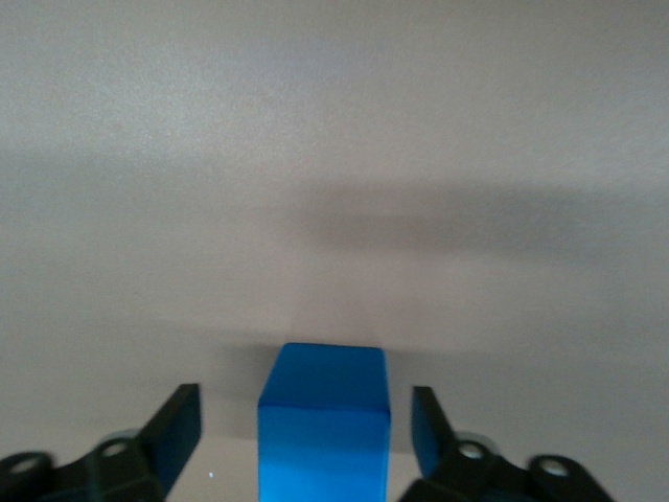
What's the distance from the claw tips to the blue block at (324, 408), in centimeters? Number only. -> 1.6
